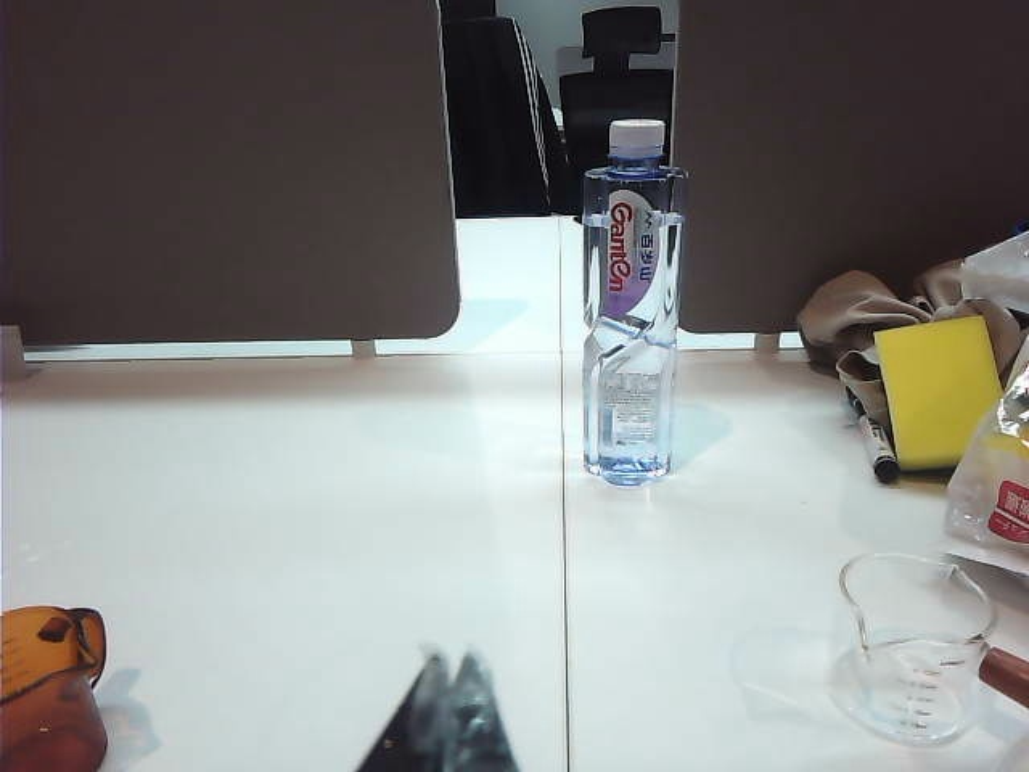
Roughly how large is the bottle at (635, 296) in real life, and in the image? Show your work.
Actual span ≈ 23.4 cm
Opposite edges: (635, 119), (635, 484)
Span in the image = 484 − 119 = 365 px
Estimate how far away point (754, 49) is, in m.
0.596
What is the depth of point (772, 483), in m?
0.496
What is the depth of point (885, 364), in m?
0.516
